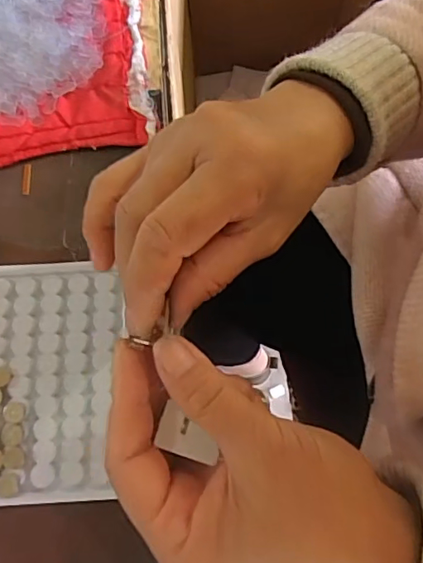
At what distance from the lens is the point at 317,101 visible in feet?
0.80

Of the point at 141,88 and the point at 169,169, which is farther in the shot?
the point at 141,88

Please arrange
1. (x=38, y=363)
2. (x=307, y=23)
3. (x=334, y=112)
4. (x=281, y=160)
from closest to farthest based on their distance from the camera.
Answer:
(x=281, y=160)
(x=334, y=112)
(x=38, y=363)
(x=307, y=23)

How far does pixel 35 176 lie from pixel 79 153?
0.111 ft

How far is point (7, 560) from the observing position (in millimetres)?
305

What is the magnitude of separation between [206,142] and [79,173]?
183mm

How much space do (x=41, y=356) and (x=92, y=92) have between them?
0.18 metres

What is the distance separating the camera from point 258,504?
0.19 m

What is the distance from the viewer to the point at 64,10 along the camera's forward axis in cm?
36.9

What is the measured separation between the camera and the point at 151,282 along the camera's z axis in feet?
0.64

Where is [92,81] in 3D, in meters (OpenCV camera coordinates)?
(-0.085, -0.145, 0.360)

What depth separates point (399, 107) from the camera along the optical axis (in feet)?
0.86

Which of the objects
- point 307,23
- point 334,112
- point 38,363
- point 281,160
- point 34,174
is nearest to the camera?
point 281,160

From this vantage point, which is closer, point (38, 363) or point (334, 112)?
point (334, 112)

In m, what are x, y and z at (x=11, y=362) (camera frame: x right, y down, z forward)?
(-0.116, 0.044, 0.316)

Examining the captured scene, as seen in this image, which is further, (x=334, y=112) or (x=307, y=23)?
(x=307, y=23)

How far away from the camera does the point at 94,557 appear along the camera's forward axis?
0.31 metres

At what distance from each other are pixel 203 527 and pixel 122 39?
1.046 ft

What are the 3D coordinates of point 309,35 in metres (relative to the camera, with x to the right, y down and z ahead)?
(0.194, -0.492, 0.979)

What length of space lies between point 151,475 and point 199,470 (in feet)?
0.07

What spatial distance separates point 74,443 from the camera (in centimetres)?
30.6

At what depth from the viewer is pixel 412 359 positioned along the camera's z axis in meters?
0.24

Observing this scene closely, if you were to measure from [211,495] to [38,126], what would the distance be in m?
0.26
